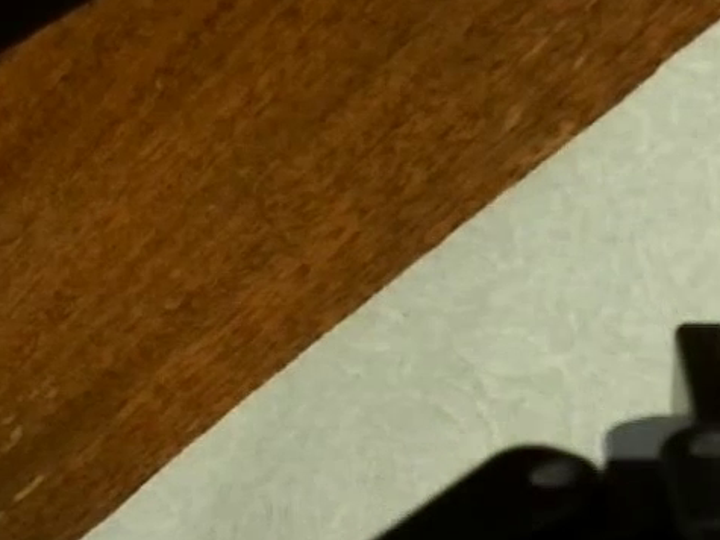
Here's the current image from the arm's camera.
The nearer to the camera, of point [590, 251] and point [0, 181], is point [590, 251].
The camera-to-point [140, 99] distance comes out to 338 millimeters.
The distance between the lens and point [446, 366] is 260 millimeters.
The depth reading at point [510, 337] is 253 millimeters.
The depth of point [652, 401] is 230 millimeters.
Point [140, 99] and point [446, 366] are 134 millimeters apart.
